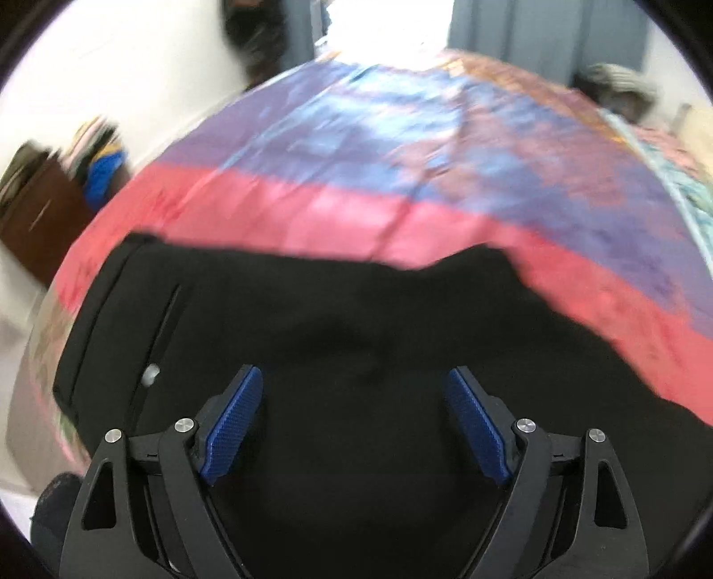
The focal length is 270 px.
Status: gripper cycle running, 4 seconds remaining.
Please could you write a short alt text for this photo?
A gripper with blue pads reaches towards a rumpled black cloth in a room with a colourful patterned cover.
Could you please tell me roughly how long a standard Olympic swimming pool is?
A standard Olympic swimming pool is 50 metres long.
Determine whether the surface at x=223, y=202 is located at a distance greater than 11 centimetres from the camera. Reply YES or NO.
YES.
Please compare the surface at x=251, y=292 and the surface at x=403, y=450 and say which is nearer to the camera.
The surface at x=403, y=450.
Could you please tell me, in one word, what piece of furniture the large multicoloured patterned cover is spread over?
Bed
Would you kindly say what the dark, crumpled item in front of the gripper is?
It is a piece of black fabric, possibly a garment.
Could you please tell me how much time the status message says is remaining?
4 seconds
